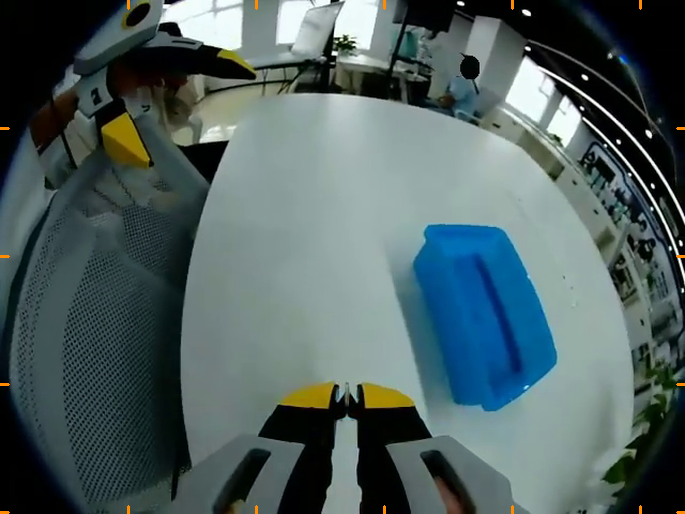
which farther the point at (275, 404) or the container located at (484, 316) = container located at (484, 316)
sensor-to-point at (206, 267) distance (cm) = 19.8
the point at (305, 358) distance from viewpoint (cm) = 17.2
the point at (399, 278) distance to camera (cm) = 22.5
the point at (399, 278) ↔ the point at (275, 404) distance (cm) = 16.4
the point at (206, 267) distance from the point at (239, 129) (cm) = 33.6
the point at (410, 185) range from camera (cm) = 31.3
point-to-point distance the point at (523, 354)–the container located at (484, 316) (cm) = 7.0
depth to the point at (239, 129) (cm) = 35.7
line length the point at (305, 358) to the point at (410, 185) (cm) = 27.6
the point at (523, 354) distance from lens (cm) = 18.0
